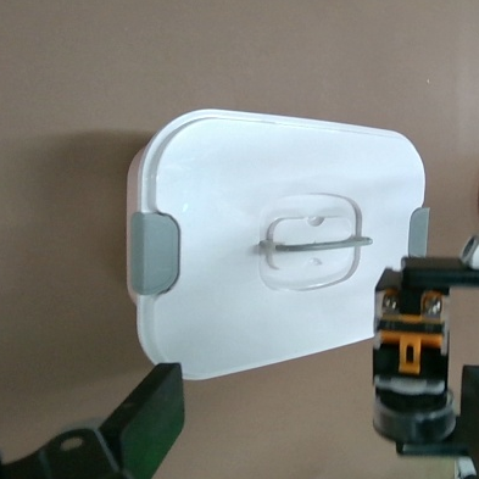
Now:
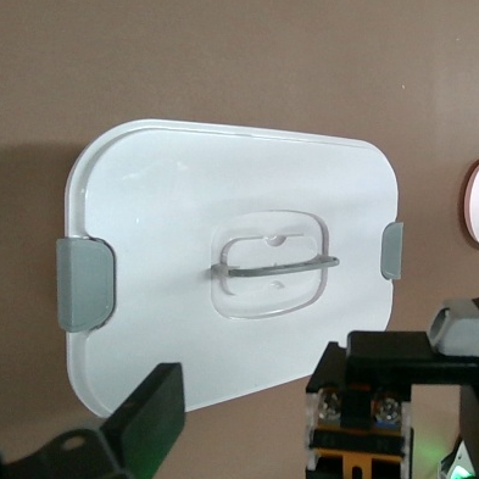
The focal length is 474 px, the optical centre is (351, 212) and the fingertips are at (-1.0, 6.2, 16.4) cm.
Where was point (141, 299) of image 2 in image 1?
[201, 268]
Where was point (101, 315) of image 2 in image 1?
[168, 280]
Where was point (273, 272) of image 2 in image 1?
[314, 248]
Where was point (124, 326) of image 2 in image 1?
[187, 291]
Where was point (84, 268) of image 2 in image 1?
[155, 239]
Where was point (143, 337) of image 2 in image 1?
[202, 302]
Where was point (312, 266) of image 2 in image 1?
[348, 244]
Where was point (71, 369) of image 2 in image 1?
[141, 329]
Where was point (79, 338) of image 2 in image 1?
[149, 301]
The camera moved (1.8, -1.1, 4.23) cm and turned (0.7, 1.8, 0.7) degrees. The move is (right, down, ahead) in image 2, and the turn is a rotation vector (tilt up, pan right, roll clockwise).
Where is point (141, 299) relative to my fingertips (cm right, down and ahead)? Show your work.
Match in image 1: (201, 268)
Lens distortion: small
Corrected for the turn = (201, 268) rotated by (-0.7, -1.8, -0.7) degrees = (185, 276)
Shift in x = 185 - 141 = 44 px
Pixels from centre = 185 - 351 = -166 px
Depth = (focal length · move right - pixels from centre · move ahead) / shift = (474 · 1.8 - (-166) · 4.23) / 44 = (853.2 - (-702.18)) / 44 = 1555.38 / 44 = 35.3 cm
Right of the camera = (x - centre x) · depth / focal length = (141 - 351) · 35.3 / 474 = -15.6 cm
Down from the camera = (y - centre y) · depth / focal length = (299 - 212) · 35.3 / 474 = 6.5 cm
Offset = (right, down, depth) - fingertips = (-15.6, 6.5, 35.3) - (-1.0, 6.2, 16.4) = (-14.6, 0.3, 18.9) cm
Between the fingers? no
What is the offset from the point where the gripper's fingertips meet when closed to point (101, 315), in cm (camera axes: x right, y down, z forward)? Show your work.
Match in image 1: (168, 280)
Lens distortion: small
Corrected for the turn = (168, 280) rotated by (-0.7, -1.8, -0.7) degrees = (151, 289)
Shift in x = 151 - 101 = 50 px
Pixels from centre = 151 - 351 = -200 px
Depth = (focal length · move right - pixels from centre · move ahead) / shift = (474 · 1.8 - (-200) · 4.23) / 50 = (853.2 - (-846)) / 50 = 1699.2 / 50 = 34.0 cm
Right of the camera ≈ -18.1 cm
Down from the camera ≈ 7.4 cm
Offset = (right, down, depth) - fingertips = (-18.1, 7.4, 34.0) - (-1.0, 6.2, 16.4) = (-17.1, 1.2, 17.6) cm
Between the fingers? no
